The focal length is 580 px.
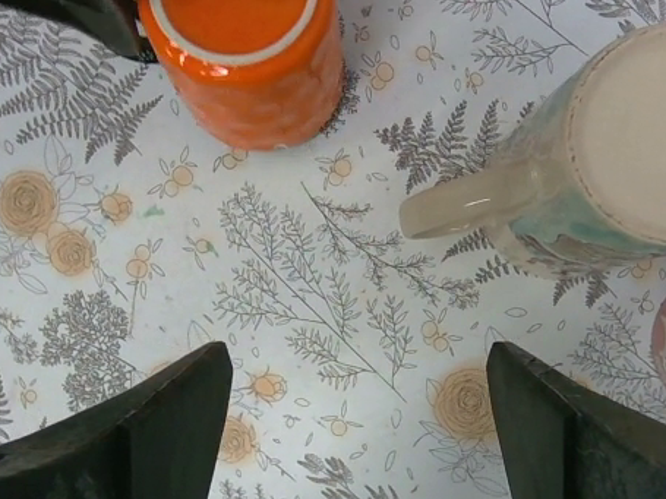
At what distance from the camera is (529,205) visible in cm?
22.6

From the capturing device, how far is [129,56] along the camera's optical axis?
290mm

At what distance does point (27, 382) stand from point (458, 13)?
0.336 meters

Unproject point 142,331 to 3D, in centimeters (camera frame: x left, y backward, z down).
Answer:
(11.2, -34.3, 4.9)

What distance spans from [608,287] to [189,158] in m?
0.252

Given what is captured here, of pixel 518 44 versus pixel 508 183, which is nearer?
pixel 508 183

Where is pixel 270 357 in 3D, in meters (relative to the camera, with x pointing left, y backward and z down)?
(0.036, -0.333, 0.063)

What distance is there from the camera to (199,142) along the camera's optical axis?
345mm

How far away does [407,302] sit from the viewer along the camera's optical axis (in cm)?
32.5

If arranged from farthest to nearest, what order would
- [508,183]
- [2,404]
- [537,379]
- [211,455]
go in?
[2,404]
[508,183]
[211,455]
[537,379]

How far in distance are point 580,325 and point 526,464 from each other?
8.81 inches

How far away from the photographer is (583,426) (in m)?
0.085

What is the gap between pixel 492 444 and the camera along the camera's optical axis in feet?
1.033

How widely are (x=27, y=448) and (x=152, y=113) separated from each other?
0.970 ft

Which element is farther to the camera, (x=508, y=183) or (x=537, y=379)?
(x=508, y=183)

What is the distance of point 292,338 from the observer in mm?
332

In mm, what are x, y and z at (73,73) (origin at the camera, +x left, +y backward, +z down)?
(155, -357, -105)

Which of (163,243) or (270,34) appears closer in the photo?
(270,34)

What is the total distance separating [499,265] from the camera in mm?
321

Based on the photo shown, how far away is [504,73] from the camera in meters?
0.327

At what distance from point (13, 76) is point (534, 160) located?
12.41 inches

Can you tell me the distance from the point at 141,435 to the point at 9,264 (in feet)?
1.021

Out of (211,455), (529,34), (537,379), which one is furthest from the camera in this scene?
(529,34)
